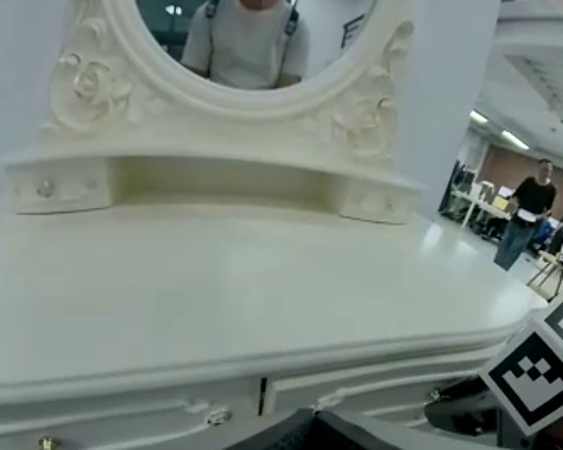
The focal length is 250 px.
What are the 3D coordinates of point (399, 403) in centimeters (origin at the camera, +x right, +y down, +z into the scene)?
(12.7, 18.9, 21.1)

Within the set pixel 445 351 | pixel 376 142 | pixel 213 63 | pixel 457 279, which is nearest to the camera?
pixel 445 351

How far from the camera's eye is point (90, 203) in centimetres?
34.8

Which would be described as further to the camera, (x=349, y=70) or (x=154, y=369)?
(x=349, y=70)

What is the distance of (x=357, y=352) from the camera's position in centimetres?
17.5

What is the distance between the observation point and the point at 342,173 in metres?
0.43

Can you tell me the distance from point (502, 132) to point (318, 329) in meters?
5.78

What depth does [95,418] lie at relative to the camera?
14.1 centimetres

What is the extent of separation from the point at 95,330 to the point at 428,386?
1.040 feet

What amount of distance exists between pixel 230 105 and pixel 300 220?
240mm

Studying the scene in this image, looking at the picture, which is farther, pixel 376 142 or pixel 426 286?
pixel 376 142

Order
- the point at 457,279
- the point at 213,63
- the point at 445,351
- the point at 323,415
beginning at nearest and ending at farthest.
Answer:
the point at 323,415
the point at 445,351
the point at 457,279
the point at 213,63

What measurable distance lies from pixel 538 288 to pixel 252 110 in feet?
12.41

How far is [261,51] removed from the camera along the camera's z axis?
456 millimetres

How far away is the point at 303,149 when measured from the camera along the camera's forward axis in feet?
1.69

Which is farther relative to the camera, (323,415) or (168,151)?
(168,151)

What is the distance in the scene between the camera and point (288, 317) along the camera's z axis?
0.642ft

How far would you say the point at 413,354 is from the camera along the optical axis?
0.19 metres

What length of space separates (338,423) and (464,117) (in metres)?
0.86

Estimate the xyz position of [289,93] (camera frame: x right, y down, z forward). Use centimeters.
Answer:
(1.2, -24.4, 46.8)

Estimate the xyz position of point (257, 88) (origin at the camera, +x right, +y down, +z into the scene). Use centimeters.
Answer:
(-4.6, -25.3, 46.8)

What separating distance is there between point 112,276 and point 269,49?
46.3 centimetres

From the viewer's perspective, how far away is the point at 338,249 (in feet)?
1.11
